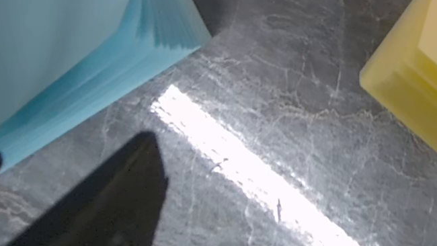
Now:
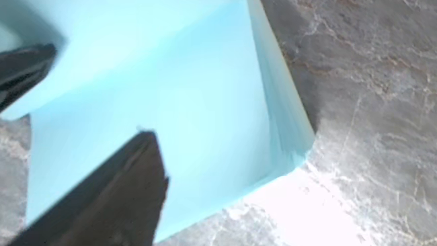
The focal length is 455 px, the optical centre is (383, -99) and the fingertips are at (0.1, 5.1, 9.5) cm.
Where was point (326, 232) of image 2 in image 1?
[218, 114]
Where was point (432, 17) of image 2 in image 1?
out of view
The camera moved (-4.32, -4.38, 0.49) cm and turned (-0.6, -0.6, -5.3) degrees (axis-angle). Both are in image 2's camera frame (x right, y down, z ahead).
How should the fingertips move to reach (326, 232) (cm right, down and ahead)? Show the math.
In image 1: (218, 114)
Lens distortion: small
With the camera's turn undone = (218, 114) rotated by (0.6, 0.6, 5.3) degrees = (206, 92)
Shift in y = 92 - 232 = -140 px
Pixels from centre = 92 - (-99) = 191 px
Depth = (focal length × move down - pixels from centre × move ahead) / shift = (455 × (-4.38) - 191 × 0.49) / (-140) = (-1992.9 - 93.59) / (-140) = -2086.49 / (-140) = 14.9 cm
Right of the camera ≈ -1.9 cm
Down from the camera ≈ 10.2 cm
Offset = (right, down, depth) - fingertips = (-1.9, 10.2, 14.9) - (0.1, 5.1, 9.5) = (-2.0, 5.1, 5.4) cm
Would the fingertips close on that exact spot? no
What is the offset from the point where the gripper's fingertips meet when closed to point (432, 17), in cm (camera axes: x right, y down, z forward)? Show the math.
In image 1: out of view, so can't triangulate
Depth by eye ≈ 16.4 cm
Right of the camera ≈ 1.8 cm
Down from the camera ≈ 3.9 cm
Offset = (right, down, depth) - fingertips = (1.8, 3.9, 16.4) - (0.1, 5.1, 9.5) = (1.7, -1.2, 6.9) cm
Would the fingertips close on that exact spot? no
